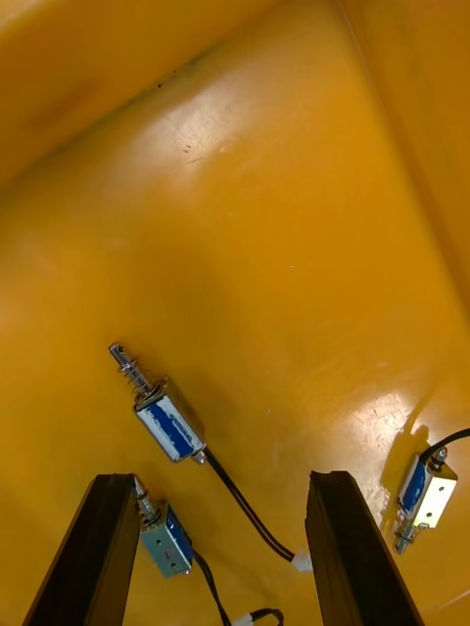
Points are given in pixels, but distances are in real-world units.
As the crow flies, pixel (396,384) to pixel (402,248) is 6.3 centimetres.
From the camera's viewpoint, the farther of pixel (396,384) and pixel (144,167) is pixel (396,384).
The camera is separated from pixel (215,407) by 16.8 centimetres.
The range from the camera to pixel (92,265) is 14.6 centimetres.
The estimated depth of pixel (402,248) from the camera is 15.9 centimetres.
